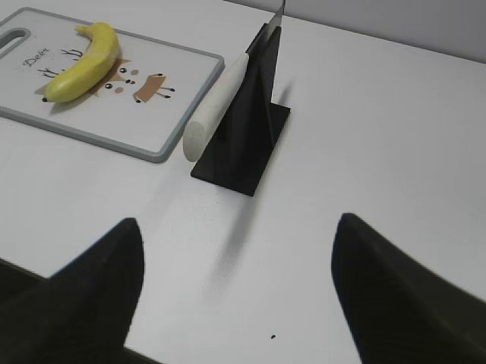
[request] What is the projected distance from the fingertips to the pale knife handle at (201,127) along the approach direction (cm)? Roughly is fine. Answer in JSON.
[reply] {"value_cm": 17}
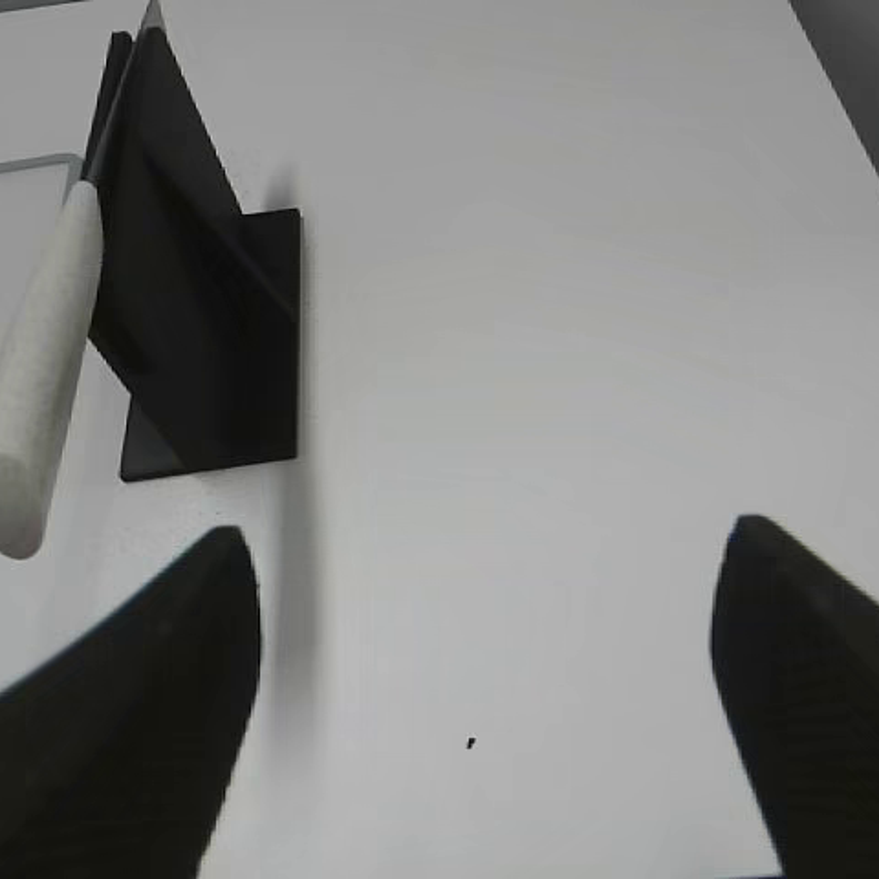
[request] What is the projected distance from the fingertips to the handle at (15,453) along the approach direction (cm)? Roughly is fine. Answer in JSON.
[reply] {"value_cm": 11}
